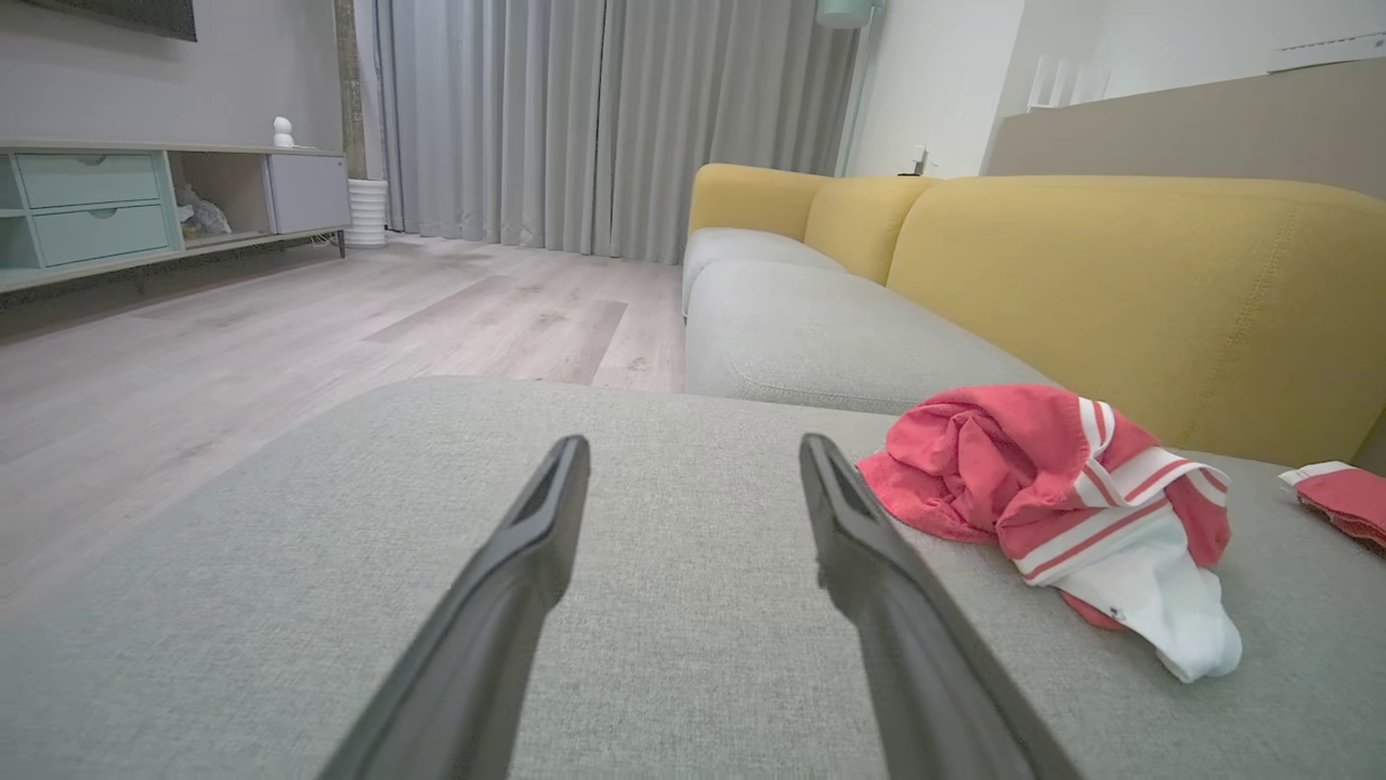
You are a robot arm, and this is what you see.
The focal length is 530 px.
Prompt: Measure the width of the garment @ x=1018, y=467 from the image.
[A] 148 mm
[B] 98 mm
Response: B

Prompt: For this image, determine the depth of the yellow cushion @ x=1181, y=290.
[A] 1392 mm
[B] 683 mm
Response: B

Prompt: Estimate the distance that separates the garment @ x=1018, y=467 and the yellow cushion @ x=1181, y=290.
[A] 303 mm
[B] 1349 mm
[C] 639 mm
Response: C

